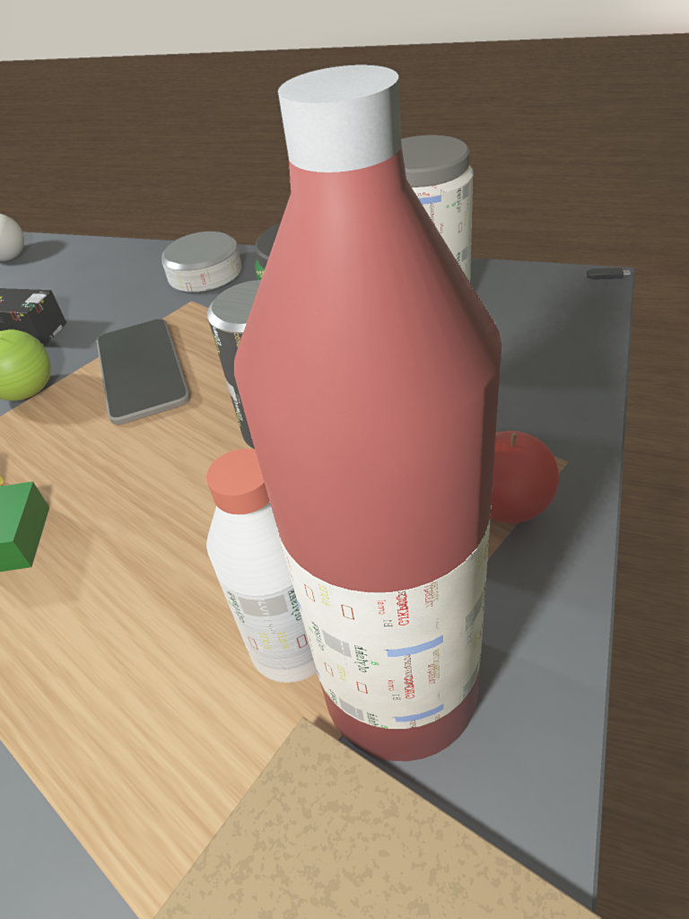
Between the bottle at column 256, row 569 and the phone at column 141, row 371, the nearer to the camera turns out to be the bottle.
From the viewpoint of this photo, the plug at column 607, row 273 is 65.7 cm away.
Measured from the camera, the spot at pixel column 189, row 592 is 44.1 cm away.
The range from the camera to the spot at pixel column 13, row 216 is 290.8 cm.
